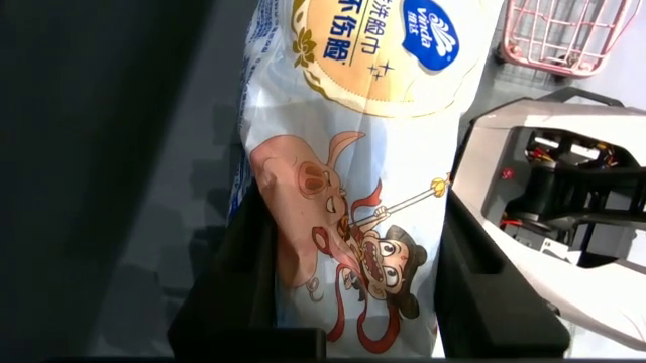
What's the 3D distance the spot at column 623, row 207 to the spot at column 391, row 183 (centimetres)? 86.2 centimetres
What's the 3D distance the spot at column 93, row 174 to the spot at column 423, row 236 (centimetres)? 23.1 centimetres
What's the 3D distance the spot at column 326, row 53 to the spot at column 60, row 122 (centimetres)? 23.8 centimetres
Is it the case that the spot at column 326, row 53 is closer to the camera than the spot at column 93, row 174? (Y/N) Y
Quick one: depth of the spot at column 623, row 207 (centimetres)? 69.0 centimetres
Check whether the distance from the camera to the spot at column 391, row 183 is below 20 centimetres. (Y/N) Y
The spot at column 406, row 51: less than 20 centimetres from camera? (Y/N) Y
